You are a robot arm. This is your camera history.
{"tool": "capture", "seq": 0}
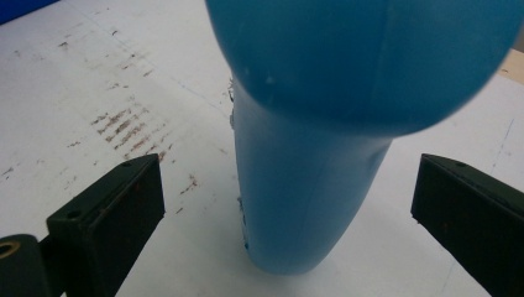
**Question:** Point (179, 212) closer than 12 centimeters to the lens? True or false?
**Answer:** False

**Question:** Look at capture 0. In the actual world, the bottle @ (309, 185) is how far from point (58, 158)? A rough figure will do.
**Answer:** Approximately 21 centimeters.

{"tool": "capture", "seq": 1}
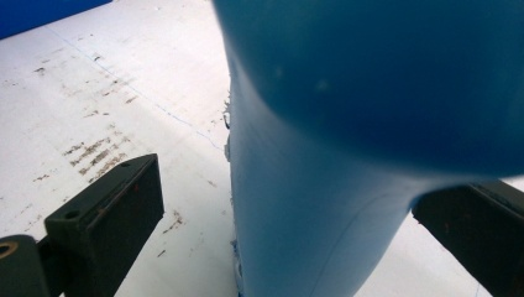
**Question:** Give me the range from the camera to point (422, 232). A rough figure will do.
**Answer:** Looks like 17 centimeters.

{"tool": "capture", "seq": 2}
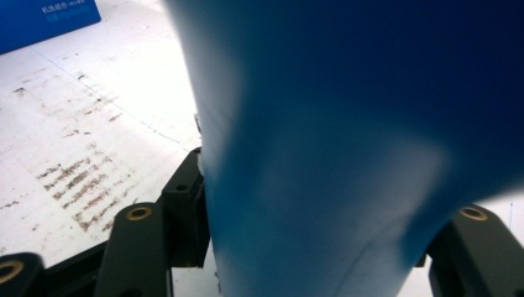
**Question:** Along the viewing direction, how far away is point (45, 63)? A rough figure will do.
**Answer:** I'd estimate 27 centimeters.

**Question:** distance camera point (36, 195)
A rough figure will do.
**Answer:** 17 centimeters or so.

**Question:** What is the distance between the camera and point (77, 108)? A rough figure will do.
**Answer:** Depth: 23 centimeters.

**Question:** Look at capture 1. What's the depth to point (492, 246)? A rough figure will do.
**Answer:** It's roughly 7 centimeters from the lens.

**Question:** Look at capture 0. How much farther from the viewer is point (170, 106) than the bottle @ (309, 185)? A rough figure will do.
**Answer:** 16 centimeters, approximately.

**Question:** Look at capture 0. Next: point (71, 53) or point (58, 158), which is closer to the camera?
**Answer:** Point (58, 158) is the nearer one.

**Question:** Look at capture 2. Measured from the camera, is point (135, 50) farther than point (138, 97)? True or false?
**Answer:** True

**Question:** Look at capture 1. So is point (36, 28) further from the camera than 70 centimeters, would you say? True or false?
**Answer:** False

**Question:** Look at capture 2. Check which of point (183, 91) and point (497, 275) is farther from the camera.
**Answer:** Farther: point (183, 91)

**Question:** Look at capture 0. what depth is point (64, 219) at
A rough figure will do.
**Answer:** 6 centimeters or so.

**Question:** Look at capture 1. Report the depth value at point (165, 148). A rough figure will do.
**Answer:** Roughly 20 centimeters.

